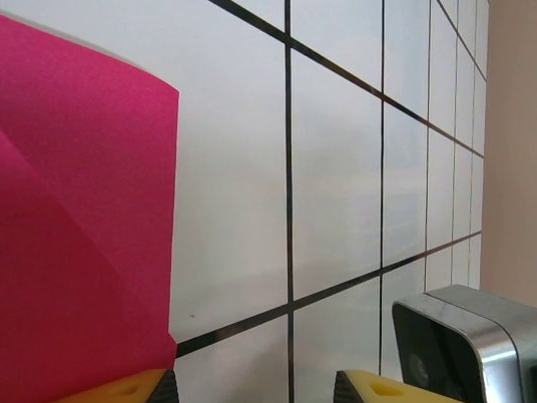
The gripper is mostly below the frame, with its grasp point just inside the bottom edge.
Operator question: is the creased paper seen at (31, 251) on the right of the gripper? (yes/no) No.
